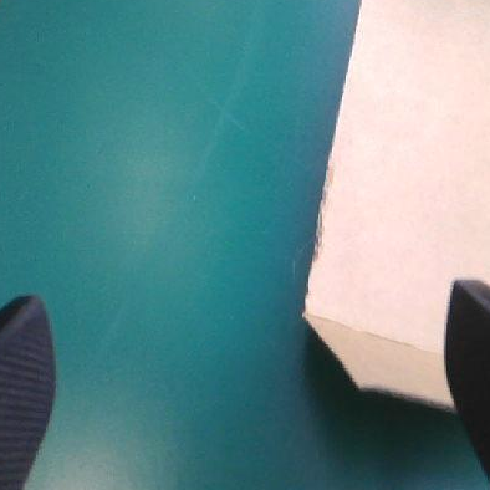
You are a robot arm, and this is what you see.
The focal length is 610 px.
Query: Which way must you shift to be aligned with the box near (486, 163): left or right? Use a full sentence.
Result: To grasp the box near (486, 163), the jaws have to slide right.
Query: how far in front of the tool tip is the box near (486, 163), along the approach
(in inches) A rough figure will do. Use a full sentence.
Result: The box near (486, 163) lies ahead of the gripper tips, along the gripper axis, by 8 in.
